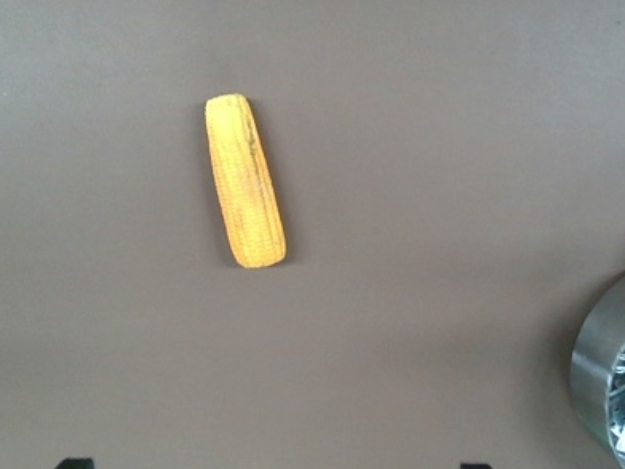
camera-to-point [462, 133] distance (mm)	577
camera-to-point [395, 100] distance (mm)	569
camera-to-point [355, 152] distance (mm)	576
